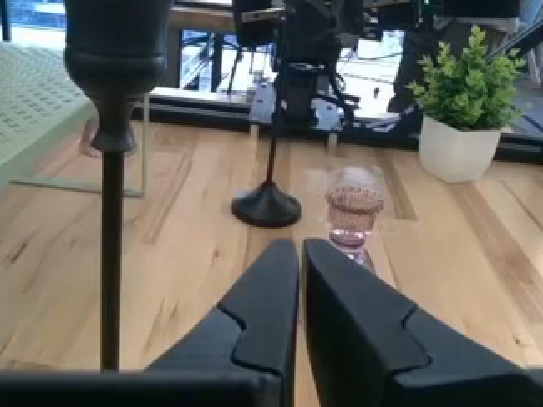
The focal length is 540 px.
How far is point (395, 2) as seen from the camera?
544 mm

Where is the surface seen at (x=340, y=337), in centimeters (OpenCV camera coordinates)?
(1.0, 1.9, 7.9)

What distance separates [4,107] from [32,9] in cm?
442.8

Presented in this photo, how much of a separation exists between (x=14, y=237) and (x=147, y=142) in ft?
0.856

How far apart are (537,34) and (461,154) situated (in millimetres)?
205

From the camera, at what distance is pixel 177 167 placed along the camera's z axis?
62.3cm

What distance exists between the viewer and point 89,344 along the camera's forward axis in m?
0.348

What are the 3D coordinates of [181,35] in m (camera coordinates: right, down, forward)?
(-0.340, -0.631, 1.990)

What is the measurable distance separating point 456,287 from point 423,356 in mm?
423

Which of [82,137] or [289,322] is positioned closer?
[289,322]

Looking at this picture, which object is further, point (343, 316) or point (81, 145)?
point (81, 145)

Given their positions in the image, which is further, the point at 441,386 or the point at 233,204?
the point at 233,204

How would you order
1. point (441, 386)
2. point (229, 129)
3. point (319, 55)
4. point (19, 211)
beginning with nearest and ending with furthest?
point (441, 386) < point (19, 211) < point (319, 55) < point (229, 129)

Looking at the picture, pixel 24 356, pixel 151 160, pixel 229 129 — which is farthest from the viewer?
pixel 229 129

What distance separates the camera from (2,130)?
287 millimetres

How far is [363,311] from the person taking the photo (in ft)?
0.244

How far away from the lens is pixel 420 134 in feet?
2.276

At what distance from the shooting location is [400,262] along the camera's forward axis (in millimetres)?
486

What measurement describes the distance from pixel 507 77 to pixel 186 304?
1.482 feet

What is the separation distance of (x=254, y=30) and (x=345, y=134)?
0.837 ft

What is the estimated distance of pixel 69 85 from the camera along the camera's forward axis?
1.263 feet

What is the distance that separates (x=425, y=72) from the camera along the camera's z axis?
2.196 feet

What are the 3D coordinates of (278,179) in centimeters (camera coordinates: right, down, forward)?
(0.7, -2.9, 62.5)
